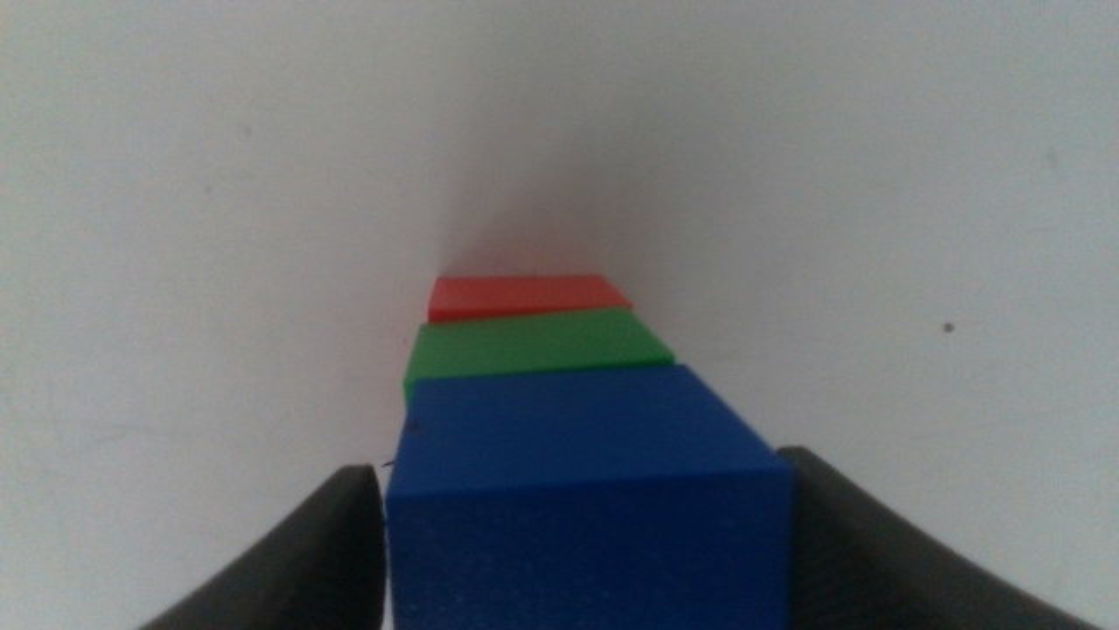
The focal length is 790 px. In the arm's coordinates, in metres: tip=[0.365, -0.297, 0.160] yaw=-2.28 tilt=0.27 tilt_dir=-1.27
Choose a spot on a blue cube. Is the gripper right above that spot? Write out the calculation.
Blue cube: pixel (586, 515)
Going straight down, the gripper lands at: (593, 509)
Gap right in the picture ≈ -0.002 m
Gap up in the picture ≈ 0.001 m
Picture right, in the arm's axes = (cos(yaw), sin(yaw)) = (cos(-2.28), sin(-2.28)) = (-0.651, -0.759)
Picture up, in the arm's axes = (-sin(yaw), cos(yaw)) = (0.759, -0.651)
Move = gap right * picture right + gap up * picture up = -0.002 * (-0.651, -0.759) + 0.001 * (0.759, -0.651) = (0.002, 0.001) m
Target = tip + move = (0.365, -0.297) + (0.002, 0.001) = (0.367, -0.296) m
Length of the move = sqrt(0.002^2 + 0.001^2) = 0.002 m
Lined up (within 0.02 m)? 0.002 < 0.02, so yes
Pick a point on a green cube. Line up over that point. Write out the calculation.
Green cube: pixel (523, 347)
Going straight down, the gripper lands at: (593, 509)
Gap right in the picture ≈ -0.003 m
Gap up in the picture ≈ 0.012 m
Picture right, in the arm's axes = (cos(yaw), sin(yaw)) = (cos(-2.28), sin(-2.28)) = (-0.651, -0.759)
Picture up, in the arm's axes = (-sin(yaw), cos(yaw)) = (0.759, -0.651)
Move = gap right * picture right + gap up * picture up = -0.003 * (-0.651, -0.759) + 0.012 * (0.759, -0.651) = (0.011, -0.006) m
Target = tip + move = (0.365, -0.297) + (0.011, -0.006) = (0.376, -0.303) m
Length of the move = sqrt(0.011^2 + (-0.006)^2) = 0.013 m
Lined up before the move (within 0.02 m)? 0.013 < 0.02, so yes
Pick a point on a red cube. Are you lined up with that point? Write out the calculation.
Red cube: pixel (523, 293)
Going straight down, the gripper lands at: (593, 509)
Gap right in the picture ≈ 0.002 m
Gap up in the picture ≈ 0.020 m
Picture right, in the arm's axes = (cos(yaw), sin(yaw)) = (cos(-2.28), sin(-2.28)) = (-0.651, -0.759)
Picture up, in the arm's axes = (-sin(yaw), cos(yaw)) = (0.759, -0.651)
Move = gap right * picture right + gap up * picture up = 0.002 * (-0.651, -0.759) + 0.020 * (0.759, -0.651) = (0.014, -0.015) m
Target = tip + move = (0.365, -0.297) + (0.014, -0.015) = (0.379, -0.312) m
Length of the move = sqrt(0.014^2 + (-0.015)^2) = 0.021 m
Lined up (within 0.02 m)? 0.021 >= 0.02, so no
